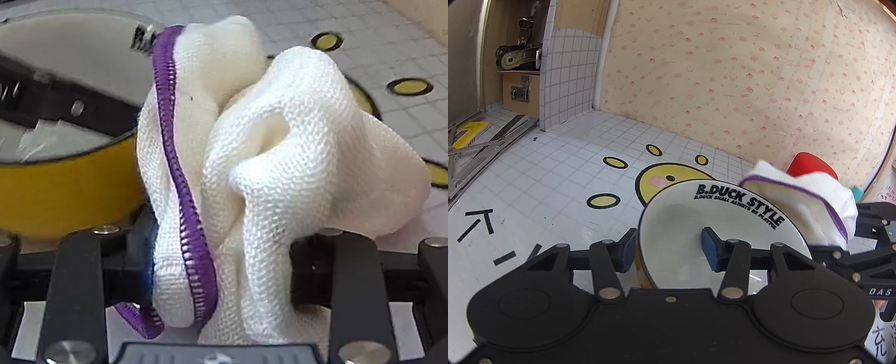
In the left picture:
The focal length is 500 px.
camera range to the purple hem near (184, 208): 10 centimetres
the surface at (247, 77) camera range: 11 centimetres
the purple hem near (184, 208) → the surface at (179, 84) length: 3 centimetres
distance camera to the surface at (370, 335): 7 centimetres
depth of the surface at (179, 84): 11 centimetres
